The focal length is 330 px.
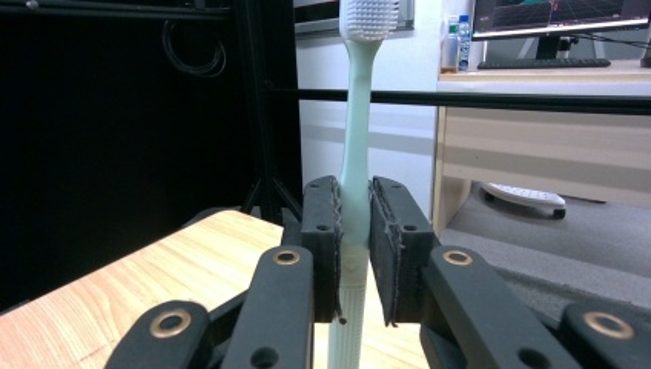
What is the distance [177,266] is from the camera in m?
0.452

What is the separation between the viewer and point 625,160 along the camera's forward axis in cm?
104.9

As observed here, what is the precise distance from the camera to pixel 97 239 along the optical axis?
3.949 ft

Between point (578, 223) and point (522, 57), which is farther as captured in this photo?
point (522, 57)

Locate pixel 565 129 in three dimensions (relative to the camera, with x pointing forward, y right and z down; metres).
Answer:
(1.116, 0.811, -0.183)

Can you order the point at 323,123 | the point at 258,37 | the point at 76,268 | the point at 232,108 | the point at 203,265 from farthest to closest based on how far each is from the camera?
the point at 323,123 > the point at 232,108 > the point at 258,37 > the point at 76,268 > the point at 203,265

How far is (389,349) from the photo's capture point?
305 mm

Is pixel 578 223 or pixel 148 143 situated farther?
pixel 578 223

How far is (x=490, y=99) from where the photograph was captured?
938 millimetres

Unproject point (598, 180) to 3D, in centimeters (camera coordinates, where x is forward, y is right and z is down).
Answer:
(110.9, 91.5, -1.2)

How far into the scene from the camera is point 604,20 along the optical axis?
1.281 metres

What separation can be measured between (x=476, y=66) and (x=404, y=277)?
1603mm

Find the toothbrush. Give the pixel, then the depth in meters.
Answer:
(358, 146), 0.101 meters

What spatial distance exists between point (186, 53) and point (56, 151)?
0.589 metres

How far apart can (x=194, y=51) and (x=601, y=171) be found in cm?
155.2

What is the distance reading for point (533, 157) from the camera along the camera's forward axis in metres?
1.199

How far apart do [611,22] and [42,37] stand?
1.967m

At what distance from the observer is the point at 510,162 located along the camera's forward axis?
1.249 metres
